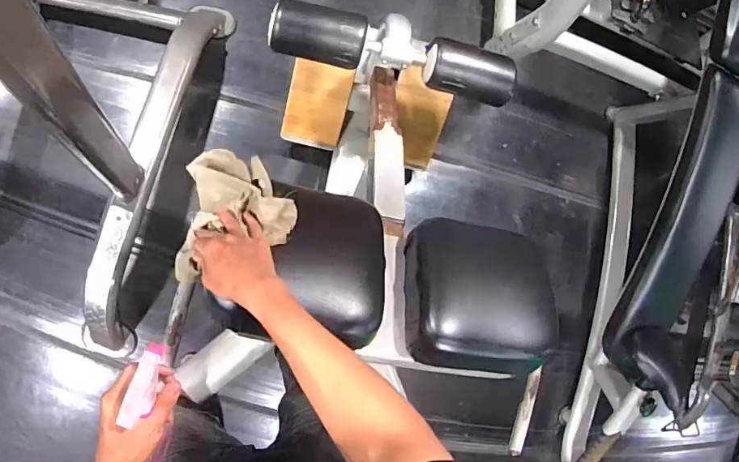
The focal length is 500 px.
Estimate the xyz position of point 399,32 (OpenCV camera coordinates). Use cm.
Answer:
(8.0, -43.3, 104.5)

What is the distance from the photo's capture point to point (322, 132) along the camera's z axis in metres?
1.324

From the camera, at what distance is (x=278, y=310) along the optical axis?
51.6 centimetres

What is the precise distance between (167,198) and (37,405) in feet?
2.594

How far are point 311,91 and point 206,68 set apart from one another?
0.349 metres

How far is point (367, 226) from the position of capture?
0.748 m

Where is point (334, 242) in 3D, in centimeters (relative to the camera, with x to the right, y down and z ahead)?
(-5.0, 1.7, 71.5)

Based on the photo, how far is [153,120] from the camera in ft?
3.859

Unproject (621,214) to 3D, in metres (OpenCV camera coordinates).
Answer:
(0.896, -0.019, 1.595)

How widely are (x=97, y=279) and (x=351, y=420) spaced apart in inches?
35.63

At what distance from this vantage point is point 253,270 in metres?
0.542

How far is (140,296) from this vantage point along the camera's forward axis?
4.496 feet

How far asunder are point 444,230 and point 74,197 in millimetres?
1130

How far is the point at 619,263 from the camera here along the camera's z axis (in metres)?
1.536

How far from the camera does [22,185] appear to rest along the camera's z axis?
4.193 feet

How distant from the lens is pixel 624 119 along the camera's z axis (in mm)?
1639

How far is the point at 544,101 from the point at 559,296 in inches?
25.23
